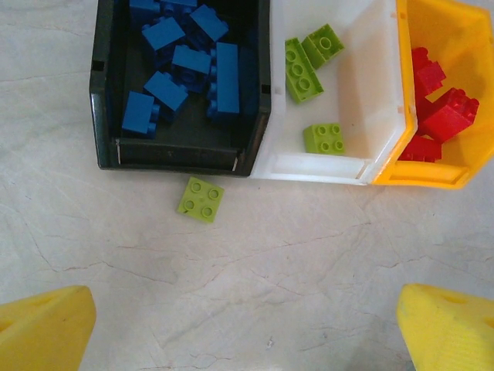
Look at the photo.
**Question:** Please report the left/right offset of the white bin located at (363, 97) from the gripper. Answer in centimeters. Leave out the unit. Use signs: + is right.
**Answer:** 11.7

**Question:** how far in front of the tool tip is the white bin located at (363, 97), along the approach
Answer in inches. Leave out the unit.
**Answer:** 9.1

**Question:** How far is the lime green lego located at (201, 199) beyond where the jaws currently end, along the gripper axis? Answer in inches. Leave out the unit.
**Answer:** 6.2

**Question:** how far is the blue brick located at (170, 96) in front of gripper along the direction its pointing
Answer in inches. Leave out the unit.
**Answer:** 7.2

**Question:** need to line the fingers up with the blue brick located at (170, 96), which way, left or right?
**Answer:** left

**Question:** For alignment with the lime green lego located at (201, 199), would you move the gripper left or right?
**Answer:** left

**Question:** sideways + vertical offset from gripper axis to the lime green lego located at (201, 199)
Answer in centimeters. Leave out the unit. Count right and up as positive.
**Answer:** (-3.5, -5.0)

